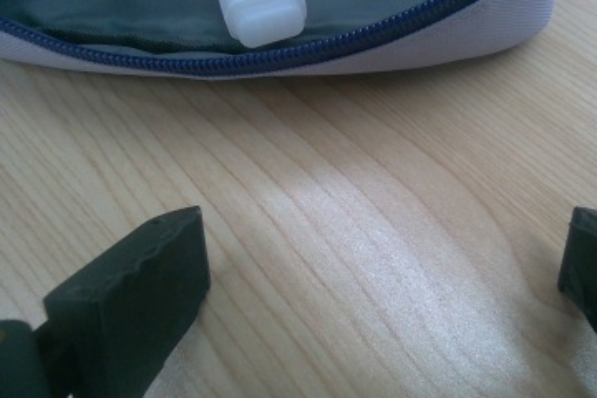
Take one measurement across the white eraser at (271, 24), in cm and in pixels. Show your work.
Physical span ~ 2.4 cm
Endpoints: (226, 24), (304, 24)
Apparent span = 304 - 226 = 78 px
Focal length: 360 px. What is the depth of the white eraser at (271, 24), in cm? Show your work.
Distance = focal length * physical span / apparent span = 360 * 2.4 / 78 = 11.1 cm
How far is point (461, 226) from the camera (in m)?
0.10
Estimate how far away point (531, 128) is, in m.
0.12
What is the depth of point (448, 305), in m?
0.09
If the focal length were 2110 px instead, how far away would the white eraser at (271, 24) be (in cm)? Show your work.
Distance = focal length * physical span / apparent span = 2110 * 2.4 / 78 = 64.9 cm
